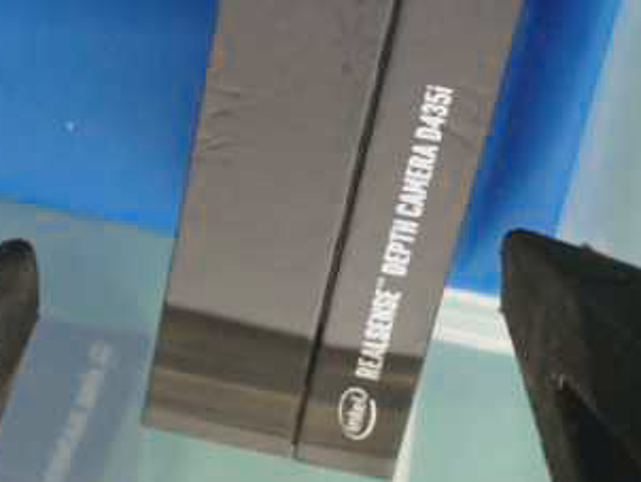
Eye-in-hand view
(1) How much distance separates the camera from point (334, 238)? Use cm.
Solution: The depth is 25.7 cm.
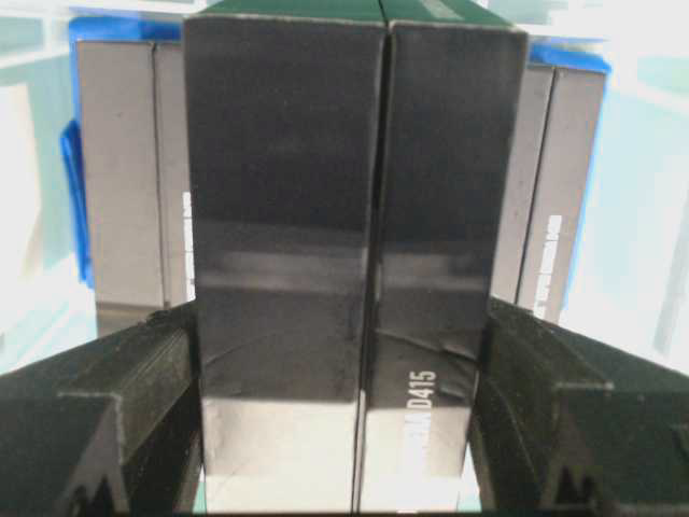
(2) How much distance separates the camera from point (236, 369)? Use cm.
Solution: The depth is 12.4 cm.
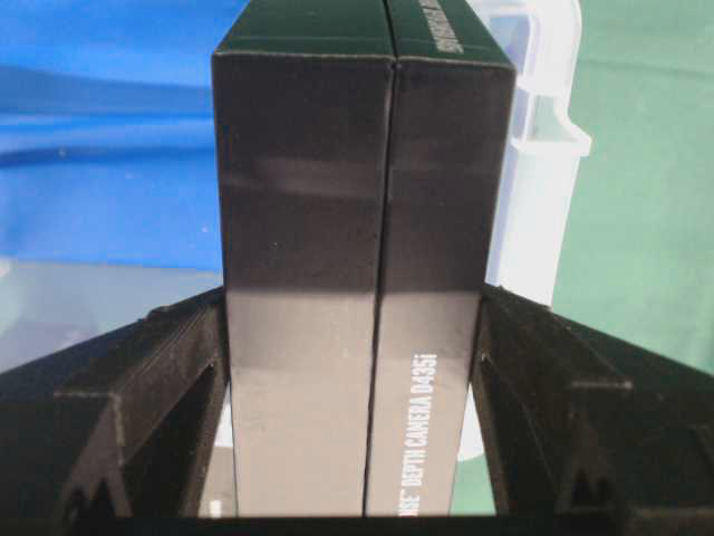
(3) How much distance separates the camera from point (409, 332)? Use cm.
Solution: The depth is 14.7 cm.
